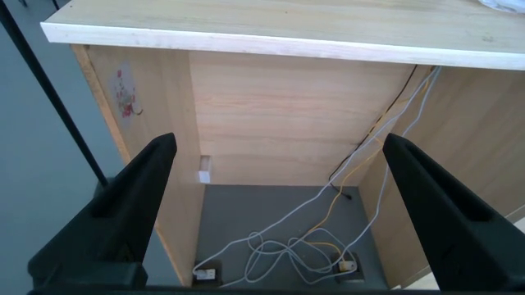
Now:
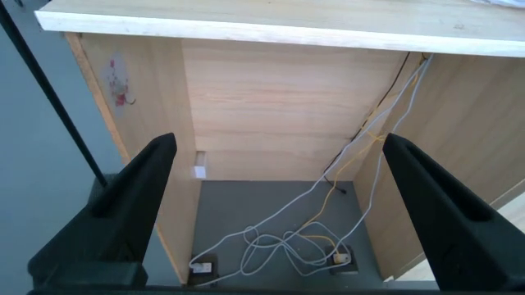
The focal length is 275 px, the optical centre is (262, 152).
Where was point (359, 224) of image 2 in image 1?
[366, 231]
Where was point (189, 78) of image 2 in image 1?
[194, 82]
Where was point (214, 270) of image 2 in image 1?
[218, 276]
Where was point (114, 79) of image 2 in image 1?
[121, 89]
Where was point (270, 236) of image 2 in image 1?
[275, 242]
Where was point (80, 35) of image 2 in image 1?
[88, 46]
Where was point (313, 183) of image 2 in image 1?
[320, 189]
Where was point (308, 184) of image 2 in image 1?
[313, 190]
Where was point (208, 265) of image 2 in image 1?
[212, 271]
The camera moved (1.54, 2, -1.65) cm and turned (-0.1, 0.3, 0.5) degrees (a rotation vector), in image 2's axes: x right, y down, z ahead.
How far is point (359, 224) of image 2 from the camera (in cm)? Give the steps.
In image 1: (366, 231)
Lens distortion: small
Without the rotation = (366, 231) rotated by (0.1, -0.3, -0.5) degrees = (365, 229)
Disparity in x = 365 - 359 = 6 px, too small to triangulate
Depth ≈ 121.5 cm
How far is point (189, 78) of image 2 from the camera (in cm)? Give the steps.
In image 1: (194, 82)
Lens distortion: small
Without the rotation = (194, 82) rotated by (0.1, -0.3, -0.5) degrees = (192, 82)
Disparity in y = 82 - 78 = 4 px, too small to triangulate
Depth ≈ 89.0 cm
